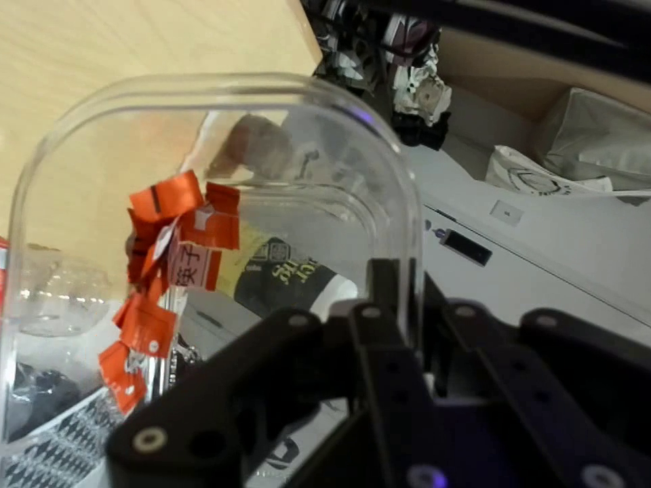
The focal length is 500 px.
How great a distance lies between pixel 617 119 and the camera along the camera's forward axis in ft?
4.891

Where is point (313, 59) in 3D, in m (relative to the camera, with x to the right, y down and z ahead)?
(-0.016, -0.239, 0.643)

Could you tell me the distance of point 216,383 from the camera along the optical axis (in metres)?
0.096

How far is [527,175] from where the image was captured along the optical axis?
1.714m

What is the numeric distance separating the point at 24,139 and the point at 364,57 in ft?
4.776

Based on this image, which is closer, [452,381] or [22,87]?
[452,381]

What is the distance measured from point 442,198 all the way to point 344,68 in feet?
2.692

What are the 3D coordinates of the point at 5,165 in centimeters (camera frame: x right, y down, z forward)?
(-20.8, -5.1, 31.6)

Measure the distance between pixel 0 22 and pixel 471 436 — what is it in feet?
1.038

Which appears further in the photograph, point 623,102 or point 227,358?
point 623,102

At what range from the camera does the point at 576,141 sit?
154.4cm

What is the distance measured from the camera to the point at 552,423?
0.080 metres

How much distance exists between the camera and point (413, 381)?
9.1 cm

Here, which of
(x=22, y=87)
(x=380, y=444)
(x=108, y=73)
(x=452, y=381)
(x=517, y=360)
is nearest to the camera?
(x=380, y=444)

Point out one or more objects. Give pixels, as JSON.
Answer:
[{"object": "clear tub", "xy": [222, 88]}]

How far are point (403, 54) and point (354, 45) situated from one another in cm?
23.4

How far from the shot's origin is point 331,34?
1547mm

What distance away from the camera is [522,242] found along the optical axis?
217.9 centimetres
